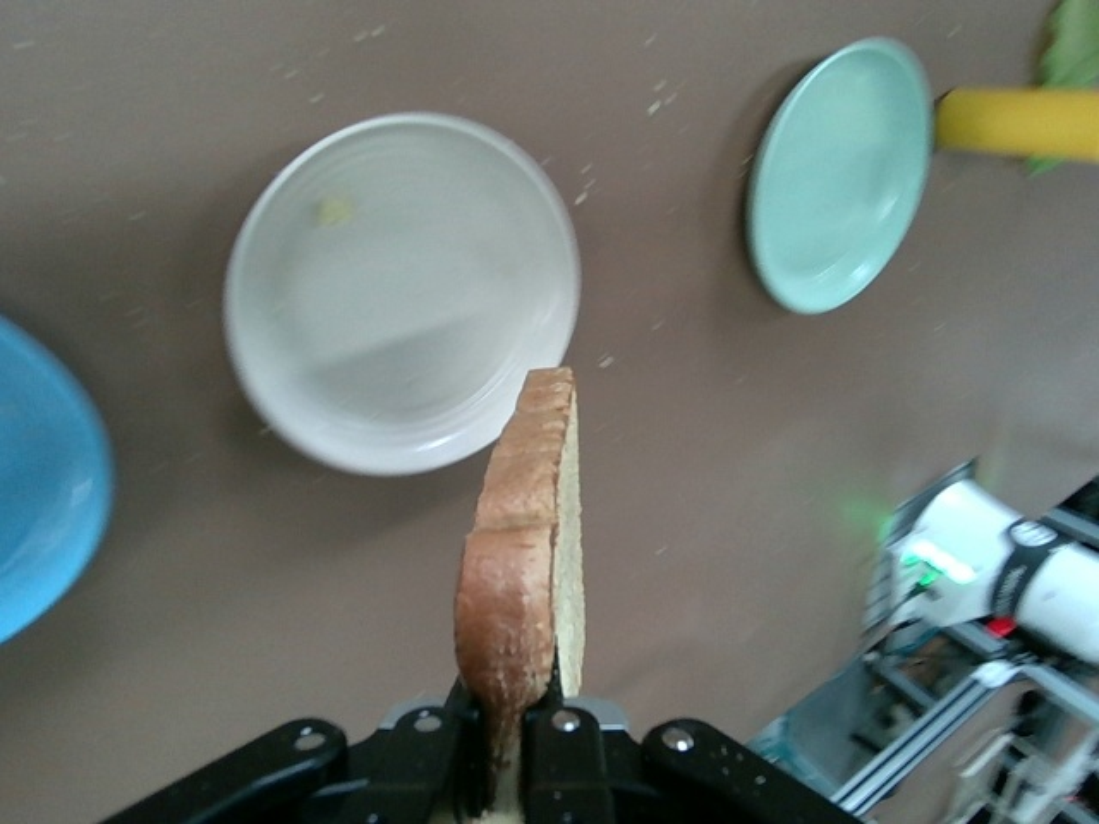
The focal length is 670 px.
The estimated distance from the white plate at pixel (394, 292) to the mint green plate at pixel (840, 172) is 14.6 inches.
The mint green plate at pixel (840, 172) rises 1.1 inches from the table.
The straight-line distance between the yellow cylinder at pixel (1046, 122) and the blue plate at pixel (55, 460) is 26.0 inches.
